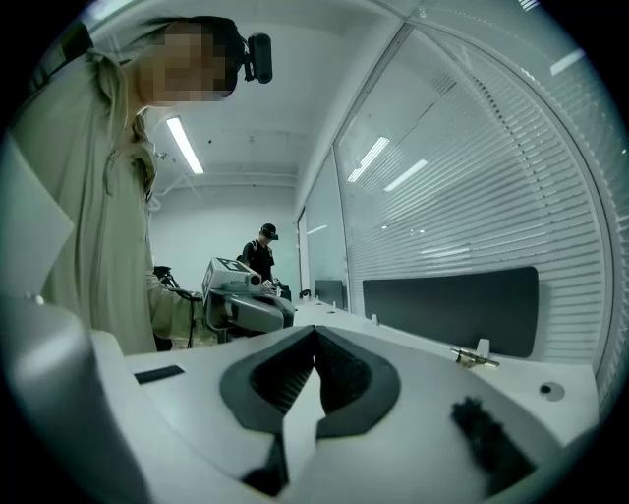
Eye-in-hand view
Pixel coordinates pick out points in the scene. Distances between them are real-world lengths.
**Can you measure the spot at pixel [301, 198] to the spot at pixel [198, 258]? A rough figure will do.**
Approximately 8 ft

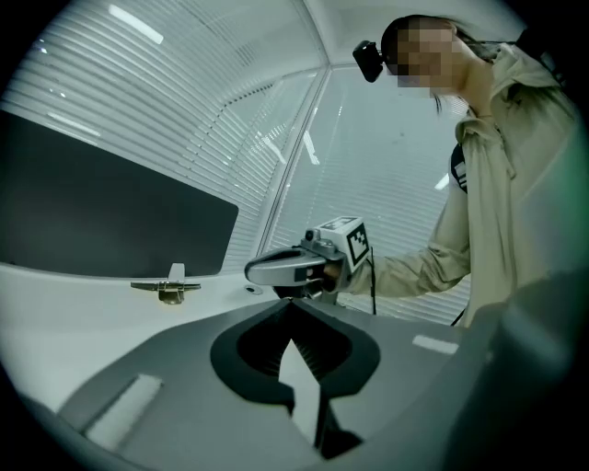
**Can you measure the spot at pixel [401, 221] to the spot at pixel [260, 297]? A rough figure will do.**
Approximately 2 ft

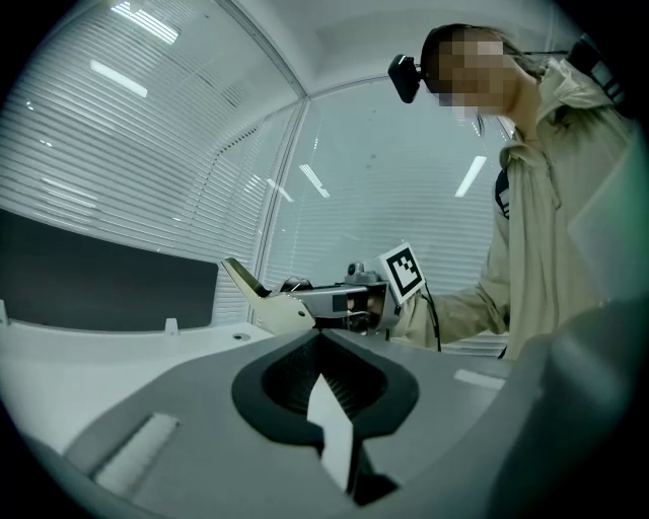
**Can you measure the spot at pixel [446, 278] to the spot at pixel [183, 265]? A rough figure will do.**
Approximately 3 ft

